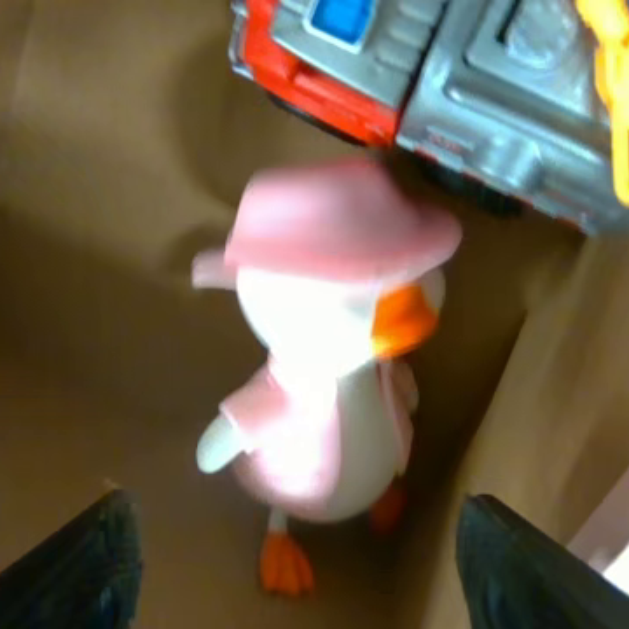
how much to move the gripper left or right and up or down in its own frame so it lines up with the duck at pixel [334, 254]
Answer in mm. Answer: right: 7 / up: 29
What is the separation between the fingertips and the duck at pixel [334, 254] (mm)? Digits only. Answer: 61
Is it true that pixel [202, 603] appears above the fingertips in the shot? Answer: no
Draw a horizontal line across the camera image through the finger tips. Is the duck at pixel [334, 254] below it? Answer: no
